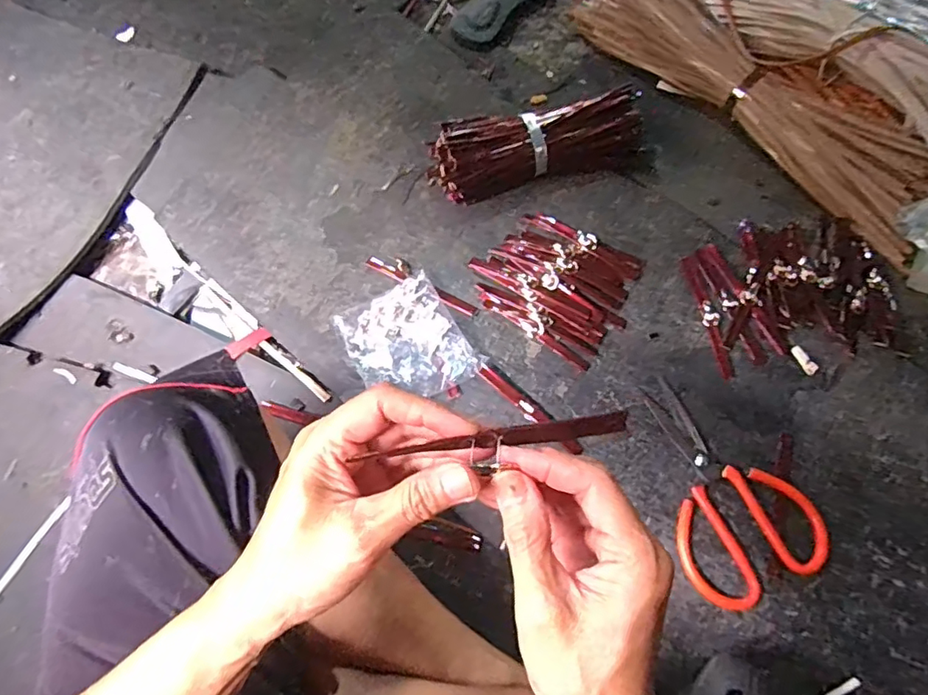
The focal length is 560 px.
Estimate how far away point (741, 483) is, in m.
0.542
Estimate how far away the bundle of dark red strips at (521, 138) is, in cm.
67.0
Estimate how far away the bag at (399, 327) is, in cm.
61.2
